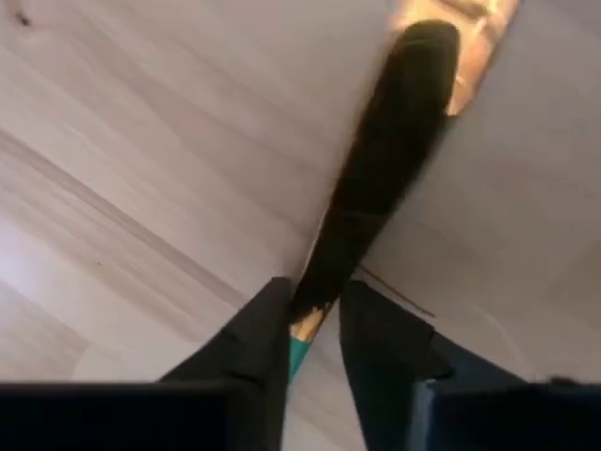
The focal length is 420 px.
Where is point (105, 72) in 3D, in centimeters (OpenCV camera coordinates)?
(-4.5, -3.5, 9.3)

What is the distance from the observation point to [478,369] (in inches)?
2.37

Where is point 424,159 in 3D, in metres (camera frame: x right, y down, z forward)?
(0.026, -0.014, 0.087)

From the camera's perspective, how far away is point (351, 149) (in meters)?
0.089

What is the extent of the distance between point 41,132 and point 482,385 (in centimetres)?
10.9

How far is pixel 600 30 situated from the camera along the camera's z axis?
75mm

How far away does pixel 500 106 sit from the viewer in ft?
0.266

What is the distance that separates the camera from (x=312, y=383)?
10.8 cm

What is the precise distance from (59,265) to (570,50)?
0.128 m

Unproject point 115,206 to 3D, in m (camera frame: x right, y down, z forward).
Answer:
(-0.047, -0.005, 0.104)

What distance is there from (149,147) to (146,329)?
0.051m

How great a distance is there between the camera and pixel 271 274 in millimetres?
103

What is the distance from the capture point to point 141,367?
0.118 metres

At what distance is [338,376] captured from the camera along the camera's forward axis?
10.7 cm

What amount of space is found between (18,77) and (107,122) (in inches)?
0.98

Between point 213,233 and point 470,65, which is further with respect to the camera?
point 213,233

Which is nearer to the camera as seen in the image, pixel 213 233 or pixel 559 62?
pixel 559 62

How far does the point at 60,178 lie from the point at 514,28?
0.107 metres

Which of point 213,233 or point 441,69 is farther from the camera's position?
point 213,233

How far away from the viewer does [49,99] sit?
0.320ft

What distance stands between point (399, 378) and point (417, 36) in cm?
6.2
